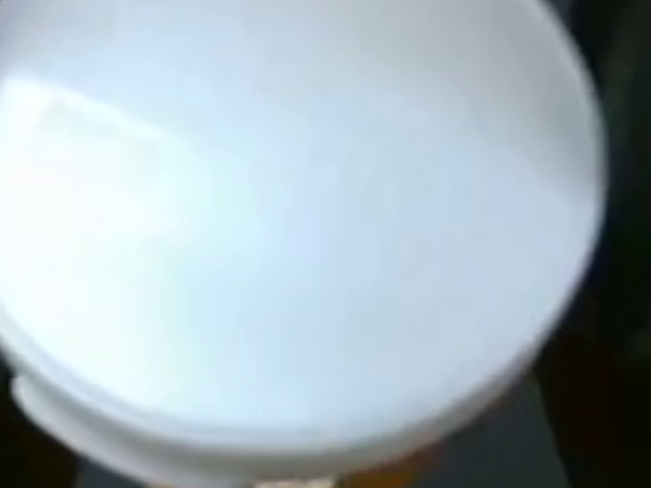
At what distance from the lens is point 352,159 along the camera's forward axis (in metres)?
0.062

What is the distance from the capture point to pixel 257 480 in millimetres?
61

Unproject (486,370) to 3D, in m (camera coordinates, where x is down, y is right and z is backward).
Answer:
(0.007, 0.009, -0.059)

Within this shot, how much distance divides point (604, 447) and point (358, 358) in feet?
0.152

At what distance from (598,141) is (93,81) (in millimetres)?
34

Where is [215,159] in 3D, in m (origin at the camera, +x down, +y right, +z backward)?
(-0.005, -0.007, -0.061)

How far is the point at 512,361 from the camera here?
6.0 cm

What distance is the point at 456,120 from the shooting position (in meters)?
0.064

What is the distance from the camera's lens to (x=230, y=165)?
6.1cm

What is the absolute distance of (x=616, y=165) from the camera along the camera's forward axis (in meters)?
0.068

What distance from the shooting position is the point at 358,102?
64mm

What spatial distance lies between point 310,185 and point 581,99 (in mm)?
20

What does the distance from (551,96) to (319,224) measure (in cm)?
1.9

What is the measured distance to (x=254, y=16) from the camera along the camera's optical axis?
6.6 centimetres

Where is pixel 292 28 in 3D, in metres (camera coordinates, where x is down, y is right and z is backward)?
(-0.015, -0.002, -0.066)

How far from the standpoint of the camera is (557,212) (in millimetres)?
63

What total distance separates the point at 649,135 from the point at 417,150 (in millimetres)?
16
